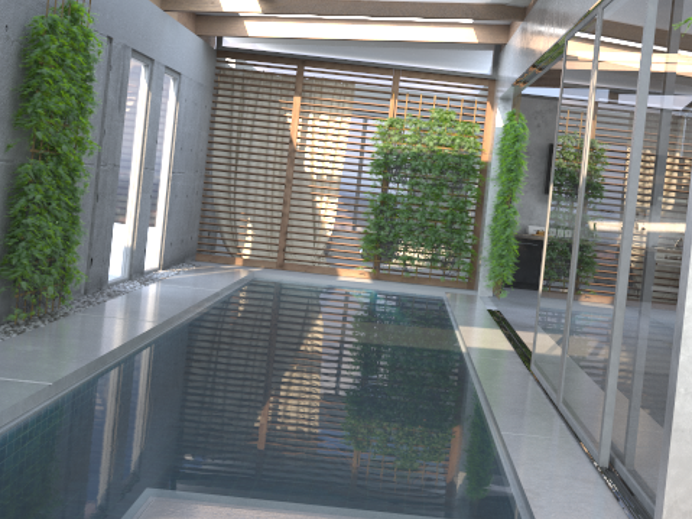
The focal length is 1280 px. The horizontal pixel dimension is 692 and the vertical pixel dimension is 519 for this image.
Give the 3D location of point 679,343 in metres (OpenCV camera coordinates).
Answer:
(1.35, 0.34, 5.14)

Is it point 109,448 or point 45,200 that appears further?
point 45,200

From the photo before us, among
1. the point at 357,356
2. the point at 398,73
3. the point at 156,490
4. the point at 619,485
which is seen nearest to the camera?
the point at 156,490

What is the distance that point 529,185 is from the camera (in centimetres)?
2021

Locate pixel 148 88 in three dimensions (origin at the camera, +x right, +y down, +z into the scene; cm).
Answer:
(-219, -190, 1432)

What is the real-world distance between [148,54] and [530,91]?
26.4 feet

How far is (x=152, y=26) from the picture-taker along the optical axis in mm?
14015

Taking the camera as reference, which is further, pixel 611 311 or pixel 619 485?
pixel 611 311

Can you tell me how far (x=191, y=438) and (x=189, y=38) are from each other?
33.9 ft

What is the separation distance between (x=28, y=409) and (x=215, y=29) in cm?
1079

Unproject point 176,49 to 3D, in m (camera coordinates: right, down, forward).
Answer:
(-2.04, -2.54, 15.58)

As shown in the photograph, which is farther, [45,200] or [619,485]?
[45,200]

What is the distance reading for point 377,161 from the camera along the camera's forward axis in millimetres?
18378

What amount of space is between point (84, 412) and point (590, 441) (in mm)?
2821

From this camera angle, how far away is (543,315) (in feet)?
32.5

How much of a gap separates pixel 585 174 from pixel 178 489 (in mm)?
3838

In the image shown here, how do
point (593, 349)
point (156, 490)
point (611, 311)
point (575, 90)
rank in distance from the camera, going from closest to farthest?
point (156, 490), point (611, 311), point (593, 349), point (575, 90)

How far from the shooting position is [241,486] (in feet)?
19.4

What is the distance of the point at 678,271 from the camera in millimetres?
5716

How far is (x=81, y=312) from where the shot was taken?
1112 centimetres

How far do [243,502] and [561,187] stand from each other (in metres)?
4.77

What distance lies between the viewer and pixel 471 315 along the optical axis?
14580 mm

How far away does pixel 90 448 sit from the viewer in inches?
251
